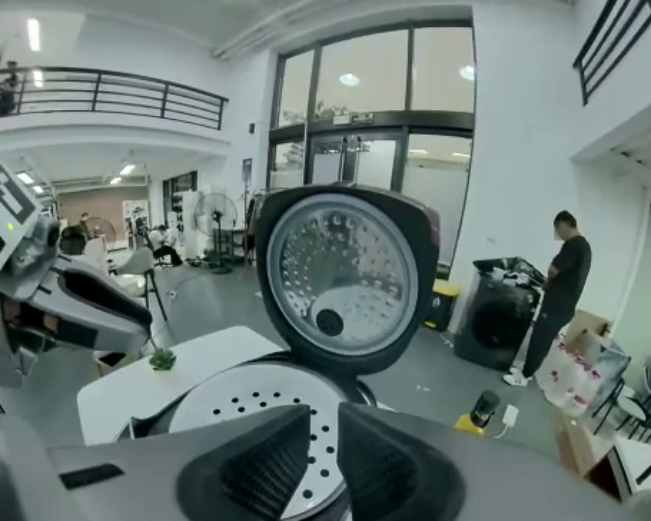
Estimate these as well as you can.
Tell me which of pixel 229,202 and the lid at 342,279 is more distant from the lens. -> Pixel 229,202 is further.
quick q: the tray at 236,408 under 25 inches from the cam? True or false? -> true
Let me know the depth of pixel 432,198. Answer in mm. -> The camera is 2743 millimetres from pixel 432,198.
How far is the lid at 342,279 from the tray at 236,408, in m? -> Just about 0.252 metres.
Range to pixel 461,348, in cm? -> 182.0 centimetres or so.
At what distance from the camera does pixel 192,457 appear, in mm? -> That's 42 millimetres.
